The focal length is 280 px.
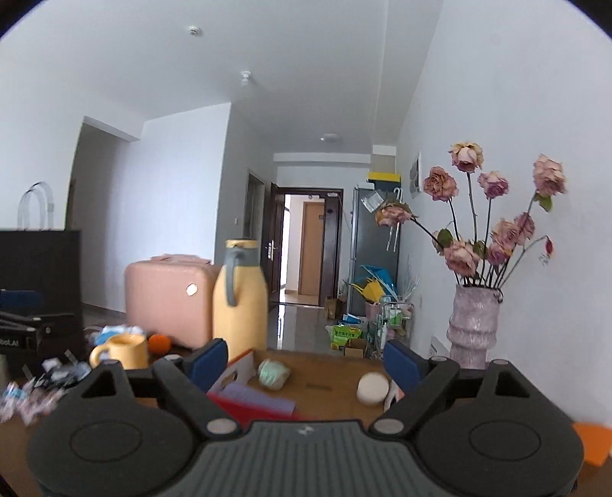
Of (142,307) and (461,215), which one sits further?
(461,215)

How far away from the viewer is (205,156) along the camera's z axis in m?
2.84

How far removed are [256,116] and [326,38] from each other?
68.44 inches

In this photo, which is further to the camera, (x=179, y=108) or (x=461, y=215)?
(x=179, y=108)

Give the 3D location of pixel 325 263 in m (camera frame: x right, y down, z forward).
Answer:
(0.308, -0.225, 4.949)

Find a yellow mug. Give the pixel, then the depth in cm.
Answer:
[122,350], 50.3 cm

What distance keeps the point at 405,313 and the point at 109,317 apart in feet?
11.65

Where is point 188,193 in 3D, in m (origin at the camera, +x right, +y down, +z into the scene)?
(-1.337, -0.935, 2.901)

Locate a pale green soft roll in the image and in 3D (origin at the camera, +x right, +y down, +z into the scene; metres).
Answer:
(272, 374), at (-0.069, 0.195, 0.544)

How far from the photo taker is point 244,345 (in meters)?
0.65

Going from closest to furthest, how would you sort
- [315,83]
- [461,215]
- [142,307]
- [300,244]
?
[142,307]
[461,215]
[315,83]
[300,244]

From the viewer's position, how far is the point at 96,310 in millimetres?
3298

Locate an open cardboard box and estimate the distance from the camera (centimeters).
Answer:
(325, 386), 56.9 centimeters

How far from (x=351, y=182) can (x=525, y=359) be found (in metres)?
4.48

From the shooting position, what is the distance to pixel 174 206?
9.641 ft

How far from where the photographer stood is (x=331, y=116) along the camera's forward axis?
10.079 ft

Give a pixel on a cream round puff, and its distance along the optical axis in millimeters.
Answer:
(372, 388), 504 millimeters

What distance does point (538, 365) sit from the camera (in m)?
0.53

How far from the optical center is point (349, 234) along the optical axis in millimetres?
4749

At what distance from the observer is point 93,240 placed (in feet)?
10.49

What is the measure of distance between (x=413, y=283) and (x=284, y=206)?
3.24m
